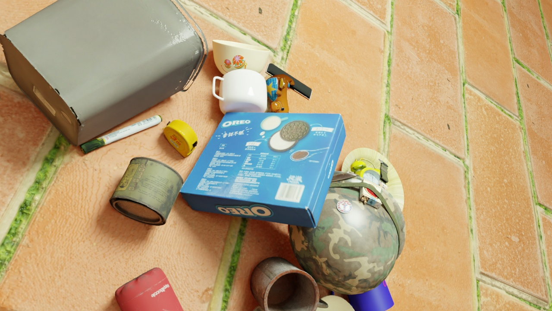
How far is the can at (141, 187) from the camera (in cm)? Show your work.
Endpoints: (158, 160), (132, 219)
Actual size ≈ 10.0 cm
Apparent size = √((158 − 132)² + (219 − 160)²) = 64 px
Focal length ≈ 400 px
Depth = focal length × actual size / apparent size = 400 × 10.0 / 64 = 62.5 cm
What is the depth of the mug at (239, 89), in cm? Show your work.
Endpoints: (212, 92), (267, 92)
Actual size ≈ 10.8 cm
Apparent size = 267 − 212 = 55 px
Depth = focal length × actual size / apparent size = 400 × 10.8 / 55 = 78.5 cm
